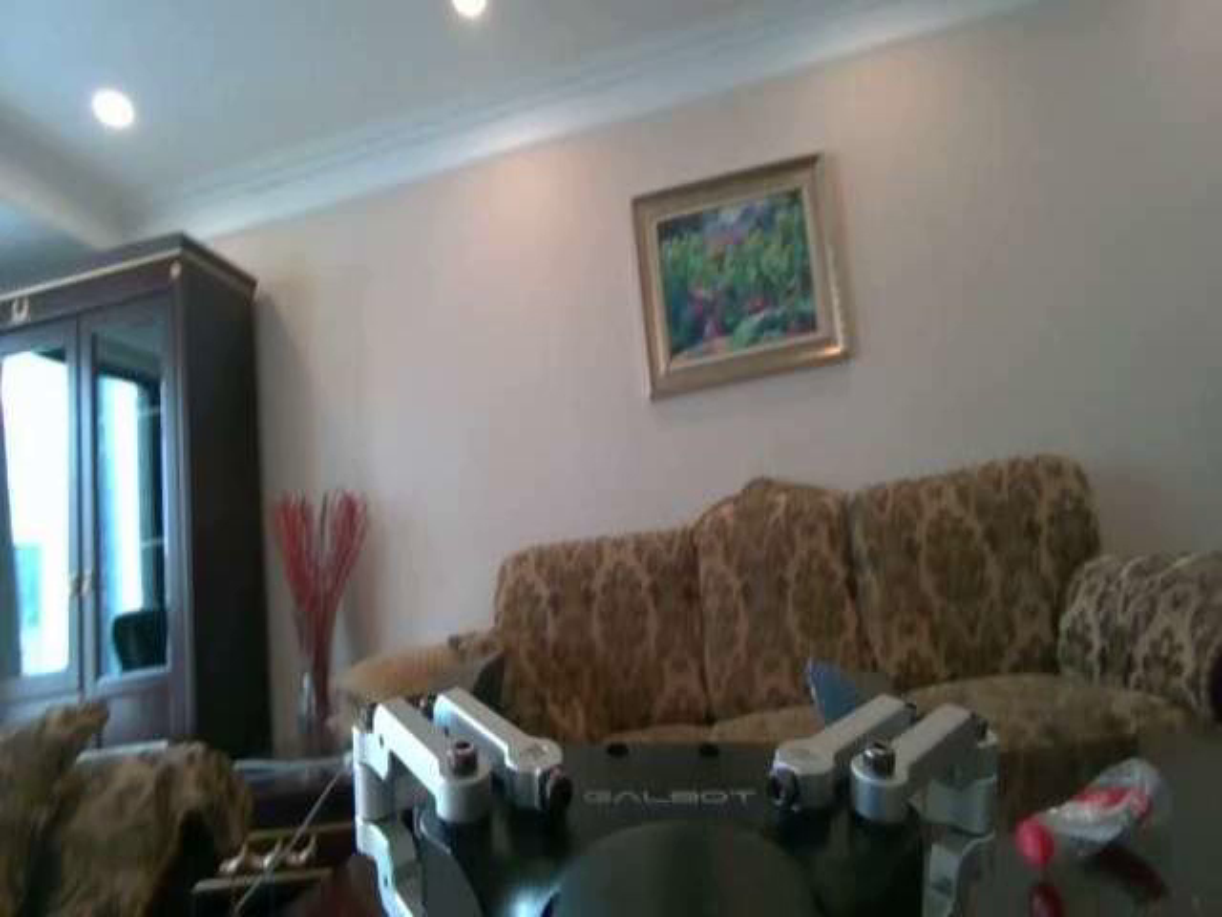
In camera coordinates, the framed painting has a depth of 8.4 ft.
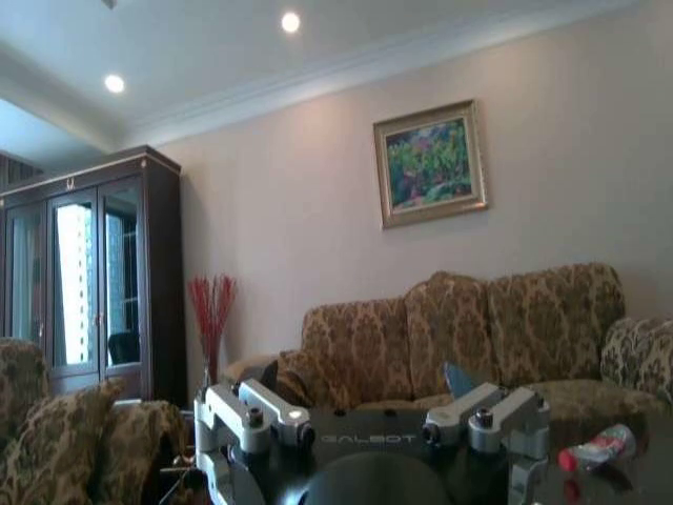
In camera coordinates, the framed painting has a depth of 8.8 ft.
